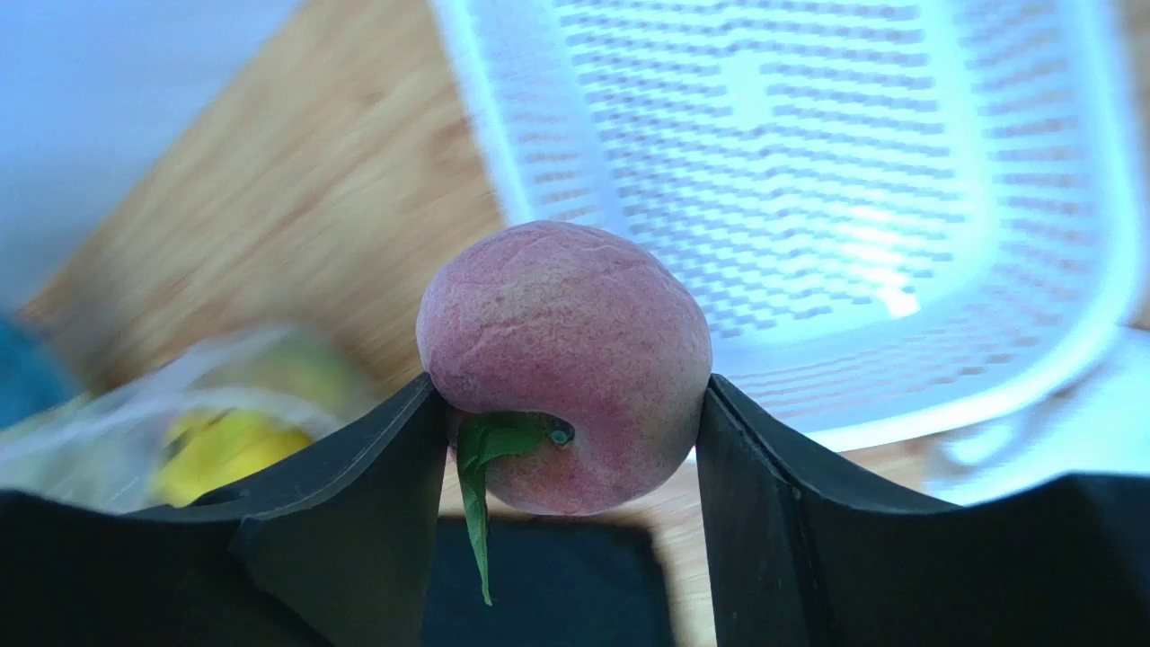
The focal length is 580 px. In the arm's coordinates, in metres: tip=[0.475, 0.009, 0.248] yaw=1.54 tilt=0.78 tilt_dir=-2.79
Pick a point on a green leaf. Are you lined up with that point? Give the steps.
Green leaf: at (497, 434)
Going straight down, the gripper lands at: (564, 388)
Error right in the image ≈ -0.007 m
Error up in the image ≈ -0.005 m
Image right, in the arm's axes = (cos(yaw), sin(yaw)) = (cos(1.54), sin(1.54)) = (0.031, 1.000)
Image up, in the arm's axes = (-sin(yaw), cos(yaw)) = (-1.000, 0.031)
Move = error right × image right + error up × image up = -0.007 × (0.031, 1.000) + (-0.005) × (-1.000, 0.031) = (0.005, -0.007) m
Goal = tip + move = (0.475, 0.009) + (0.005, -0.007) = (0.480, 0.002) m
Distance to move = √(0.005² + (-0.007)²) = 0.009 m
Lined up (within 0.02 m)? 0.009 < 0.02, so yes
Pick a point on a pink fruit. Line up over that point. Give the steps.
Pink fruit: at (561, 326)
Going straight down, the gripper lands at: (564, 388)
Error right in the image ≈ 0.010 m
Error up in the image ≈ 0.021 m
Image right, in the arm's axes = (cos(yaw), sin(yaw)) = (cos(1.54), sin(1.54)) = (0.031, 1.000)
Image up, in the arm's axes = (-sin(yaw), cos(yaw)) = (-1.000, 0.031)
Move = error right × image right + error up × image up = 0.010 × (0.031, 1.000) + 0.021 × (-1.000, 0.031) = (-0.021, 0.011) m
Goal = tip + move = (0.475, 0.009) + (-0.021, 0.011) = (0.454, 0.020) m
Distance to move = √((-0.021)² + 0.011²) = 0.024 m
Lined up before the move (within 0.02 m)? 0.024 ≥ 0.02, so no
